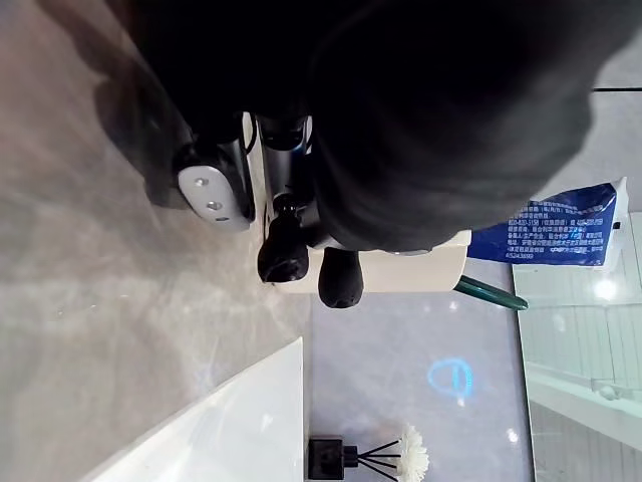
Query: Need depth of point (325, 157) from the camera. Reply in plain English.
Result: Somewhere near 6.7 cm.
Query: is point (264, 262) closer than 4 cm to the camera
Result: No
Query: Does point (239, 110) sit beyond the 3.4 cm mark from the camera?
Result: Yes
